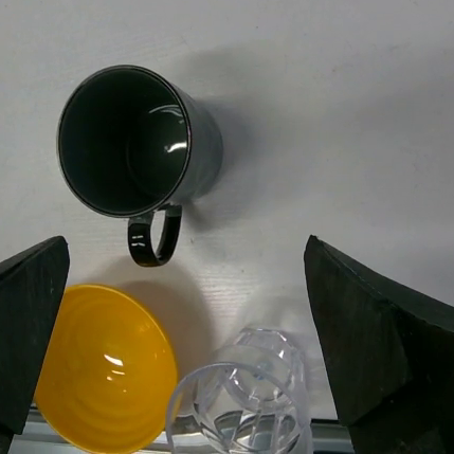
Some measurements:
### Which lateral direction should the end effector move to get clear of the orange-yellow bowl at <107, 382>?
right

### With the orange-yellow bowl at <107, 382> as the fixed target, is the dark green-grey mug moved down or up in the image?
down

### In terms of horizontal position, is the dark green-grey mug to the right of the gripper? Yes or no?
no

